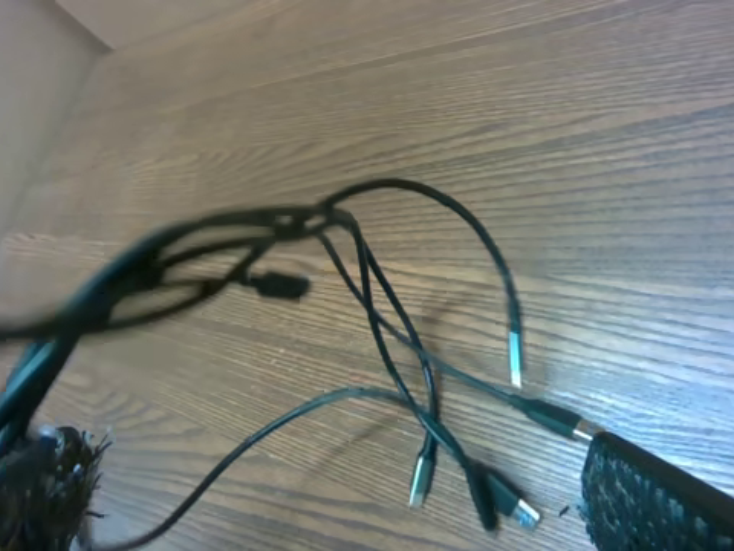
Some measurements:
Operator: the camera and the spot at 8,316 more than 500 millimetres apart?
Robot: Yes
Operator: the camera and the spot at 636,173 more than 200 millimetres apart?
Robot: Yes
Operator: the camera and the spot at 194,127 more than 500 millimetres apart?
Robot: Yes
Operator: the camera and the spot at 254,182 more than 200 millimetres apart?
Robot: Yes
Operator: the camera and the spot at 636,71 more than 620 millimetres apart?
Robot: No
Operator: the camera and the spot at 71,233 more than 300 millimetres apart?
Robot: Yes
